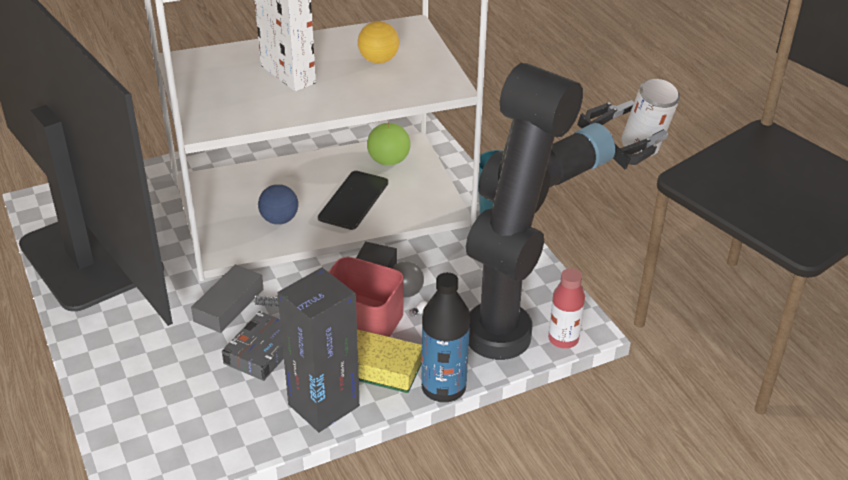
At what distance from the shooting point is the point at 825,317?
9.532 ft

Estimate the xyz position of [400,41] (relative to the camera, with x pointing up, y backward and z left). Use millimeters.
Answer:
(328, -1850, 39)

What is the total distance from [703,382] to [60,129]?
1.711 m

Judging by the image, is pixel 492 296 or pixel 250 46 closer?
pixel 492 296

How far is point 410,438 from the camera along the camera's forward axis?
101.45 inches

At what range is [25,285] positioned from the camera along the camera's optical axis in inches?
116.73

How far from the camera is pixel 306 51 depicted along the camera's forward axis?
169.9cm

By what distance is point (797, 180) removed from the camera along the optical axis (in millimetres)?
2590

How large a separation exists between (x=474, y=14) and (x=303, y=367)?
2868 millimetres

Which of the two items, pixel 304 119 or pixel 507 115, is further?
pixel 304 119

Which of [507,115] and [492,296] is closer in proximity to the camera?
[507,115]

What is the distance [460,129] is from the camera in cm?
355.6

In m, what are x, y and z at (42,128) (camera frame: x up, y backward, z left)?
(0.161, -1.615, 0.550)

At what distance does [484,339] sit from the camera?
1.628 m

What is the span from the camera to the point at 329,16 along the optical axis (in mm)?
4117

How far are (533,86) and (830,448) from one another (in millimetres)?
1535

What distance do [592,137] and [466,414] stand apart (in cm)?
106.9
